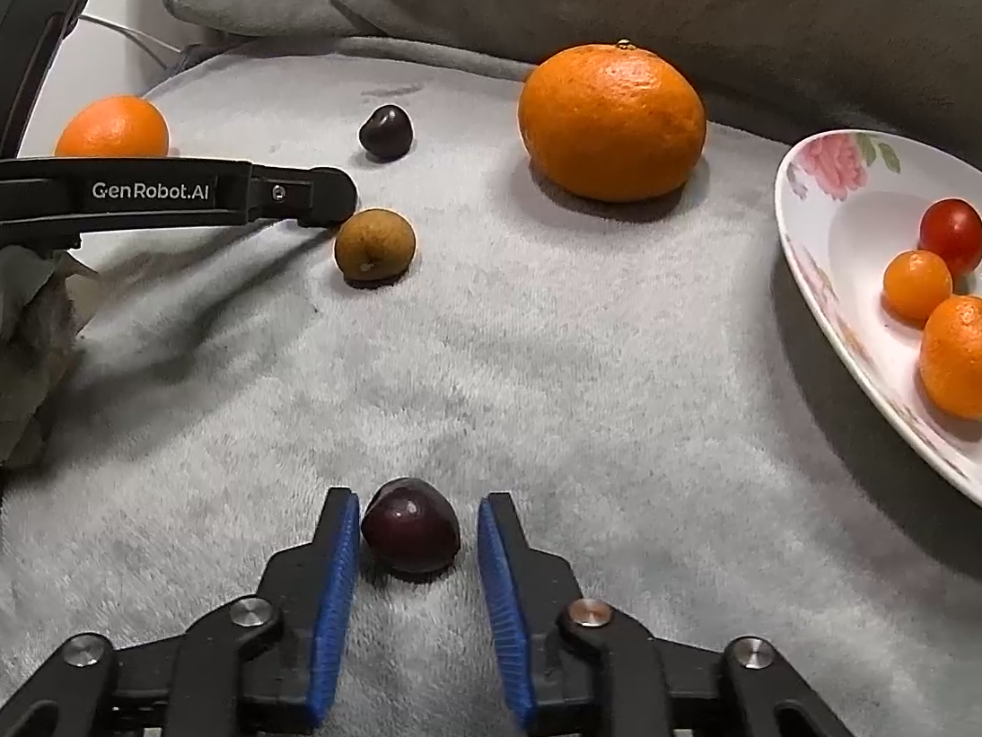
Q1. What's the grasp width for the small brown fruit at column 375, row 244, in cm?
A1. Around 2.7 centimetres

Q2. How far does the camera sit from the floral china plate at column 854, row 191, in cm?
A2. Around 15.4 centimetres

Q3. Tell me the distance between the camera and the small brown fruit at column 375, row 244. I need it in cm.
A3. Around 18.0 centimetres

